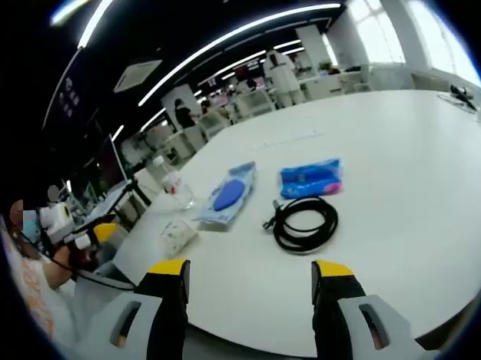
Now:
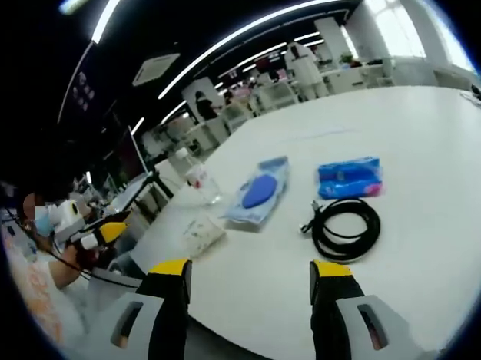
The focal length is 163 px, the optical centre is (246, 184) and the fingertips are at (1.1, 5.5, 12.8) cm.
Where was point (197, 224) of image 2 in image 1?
[173, 225]
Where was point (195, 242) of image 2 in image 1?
[171, 242]
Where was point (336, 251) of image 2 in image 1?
[295, 243]
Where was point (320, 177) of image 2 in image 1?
[282, 179]
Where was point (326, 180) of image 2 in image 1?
[288, 181]
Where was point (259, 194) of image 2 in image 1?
[228, 197]
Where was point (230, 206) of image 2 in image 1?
[203, 209]
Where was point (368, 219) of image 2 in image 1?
[326, 215]
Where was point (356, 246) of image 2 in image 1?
[313, 238]
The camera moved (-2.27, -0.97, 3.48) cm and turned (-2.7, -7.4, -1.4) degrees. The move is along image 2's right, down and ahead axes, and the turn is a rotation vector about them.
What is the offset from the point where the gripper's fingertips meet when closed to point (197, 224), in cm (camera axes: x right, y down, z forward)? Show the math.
Match in image 1: (173, 225)
Lens distortion: too large to triangulate
Depth: about 30.8 cm
Right of the camera: about -9.8 cm
Down from the camera: about 7.9 cm
Offset = (right, down, depth) - fingertips = (-9.8, 7.9, 30.8) - (1.1, 5.5, 12.8) = (-10.9, 2.4, 18.0) cm
Would the fingertips close on that exact spot? no
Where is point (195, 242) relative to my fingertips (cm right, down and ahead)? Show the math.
Match in image 1: (171, 242)
Lens distortion: too large to triangulate
Depth: about 29.9 cm
Right of the camera: about -10.2 cm
Down from the camera: about 11.4 cm
Offset = (right, down, depth) - fingertips = (-10.2, 11.4, 29.9) - (1.1, 5.5, 12.8) = (-11.3, 5.9, 17.1) cm
Would the fingertips close on that exact spot? no
